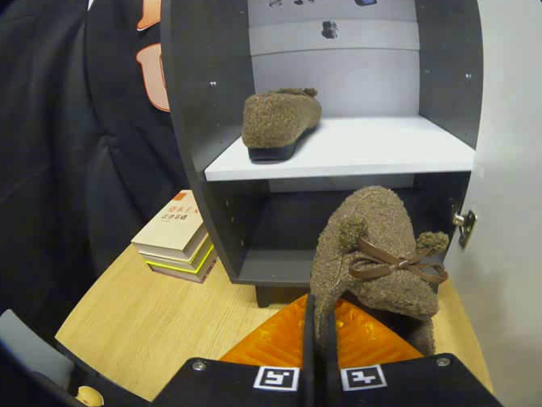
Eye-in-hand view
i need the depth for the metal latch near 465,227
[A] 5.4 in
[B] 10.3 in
B
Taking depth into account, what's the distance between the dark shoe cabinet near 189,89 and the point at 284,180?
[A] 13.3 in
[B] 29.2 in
A
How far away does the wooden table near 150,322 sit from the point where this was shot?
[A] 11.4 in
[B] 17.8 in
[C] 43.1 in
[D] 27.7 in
B
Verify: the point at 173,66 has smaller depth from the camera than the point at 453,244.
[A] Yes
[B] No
A
